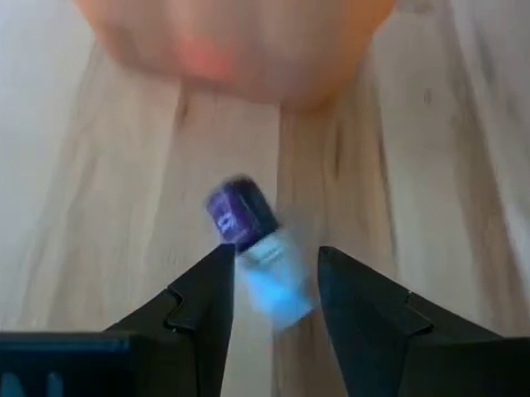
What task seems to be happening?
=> The gripper seems to be reaching to pick up a small item with a dark purple end from a wooden surface.
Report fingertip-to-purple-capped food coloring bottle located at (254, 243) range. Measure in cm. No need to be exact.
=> about 1 cm
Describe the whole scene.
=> Two black gripper fingers reach in from the bottom edge toward a small object with a dark purple end and a pale blue-white end. It lies on a surface with light and brown wood-like stripes. A blurry orange-pink object sits at the top.
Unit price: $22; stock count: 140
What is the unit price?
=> 22 dollars
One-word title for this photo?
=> Grasping
